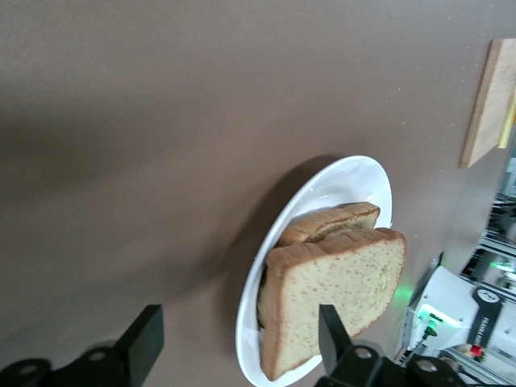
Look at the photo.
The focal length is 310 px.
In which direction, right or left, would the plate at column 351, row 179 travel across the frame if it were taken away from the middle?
right
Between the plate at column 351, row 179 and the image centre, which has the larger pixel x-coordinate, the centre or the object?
the object
